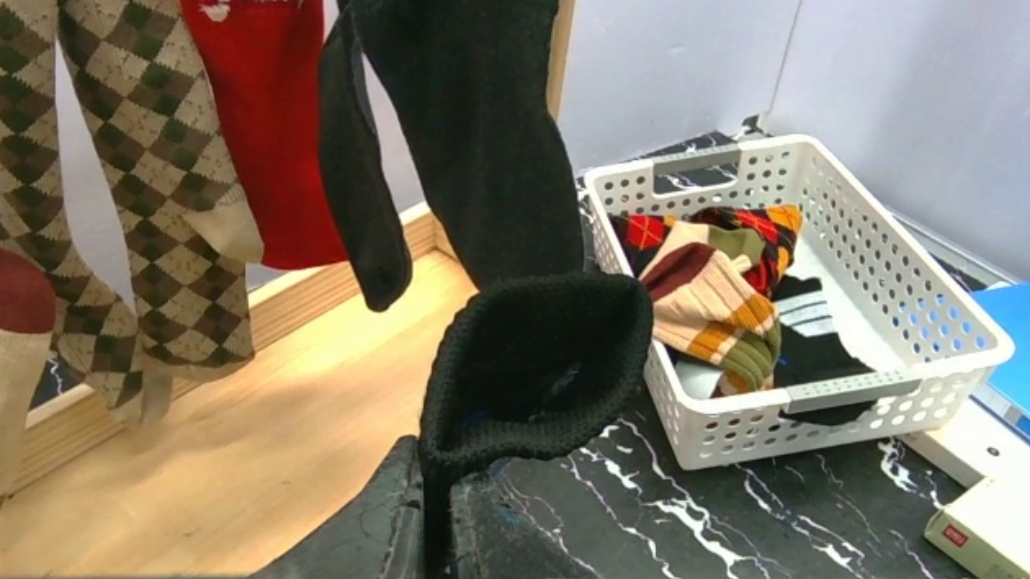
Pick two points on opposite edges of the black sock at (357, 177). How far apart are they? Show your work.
Actual size ≈ 14.7 cm
Edges: (327, 40), (386, 308)
Size in the image = √((386 - 327)² + (308 - 40)²) = 274 px
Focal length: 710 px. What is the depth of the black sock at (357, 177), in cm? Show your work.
Distance from the camera = focal length · actual size / size in the image = 710 · 14.7 / 274 = 38.1 cm
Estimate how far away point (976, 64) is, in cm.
64.1
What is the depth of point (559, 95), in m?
0.470
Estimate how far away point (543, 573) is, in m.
0.079
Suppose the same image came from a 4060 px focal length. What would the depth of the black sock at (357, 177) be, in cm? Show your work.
Distance from the camera = focal length · actual size / size in the image = 4060 · 14.7 / 274 = 217.8 cm
